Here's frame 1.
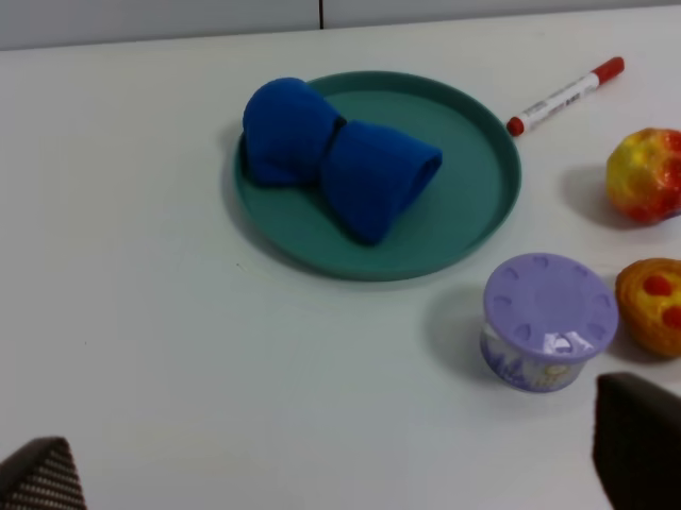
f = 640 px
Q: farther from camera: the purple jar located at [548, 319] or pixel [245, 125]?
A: pixel [245, 125]
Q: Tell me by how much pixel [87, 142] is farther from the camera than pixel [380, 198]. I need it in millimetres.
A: roughly 86 mm
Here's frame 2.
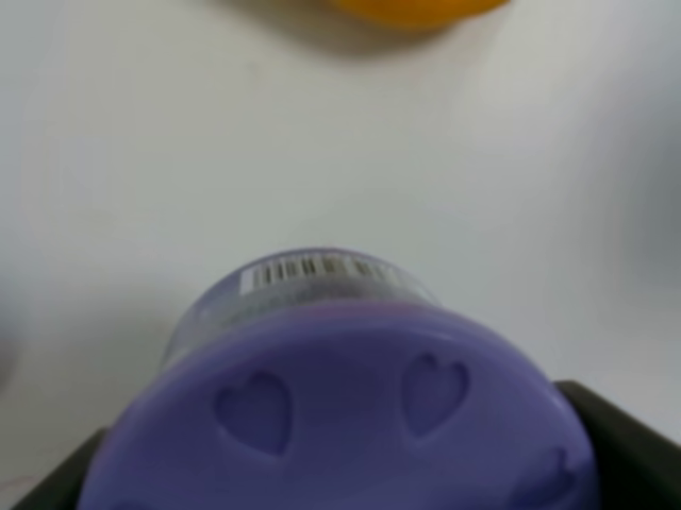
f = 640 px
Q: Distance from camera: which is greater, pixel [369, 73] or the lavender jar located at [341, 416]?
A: pixel [369, 73]
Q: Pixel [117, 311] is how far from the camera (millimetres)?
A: roughly 241 mm
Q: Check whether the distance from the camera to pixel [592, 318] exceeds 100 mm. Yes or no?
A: yes
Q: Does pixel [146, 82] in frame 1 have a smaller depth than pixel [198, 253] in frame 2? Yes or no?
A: no
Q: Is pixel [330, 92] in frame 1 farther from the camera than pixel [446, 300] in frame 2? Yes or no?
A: yes
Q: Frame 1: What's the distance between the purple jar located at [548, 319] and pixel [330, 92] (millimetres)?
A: roughly 305 mm
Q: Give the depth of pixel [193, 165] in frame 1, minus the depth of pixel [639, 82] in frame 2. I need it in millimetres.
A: 270 mm
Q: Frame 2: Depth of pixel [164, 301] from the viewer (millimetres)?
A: roughly 242 mm
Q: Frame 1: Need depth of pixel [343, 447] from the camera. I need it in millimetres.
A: roughly 376 mm
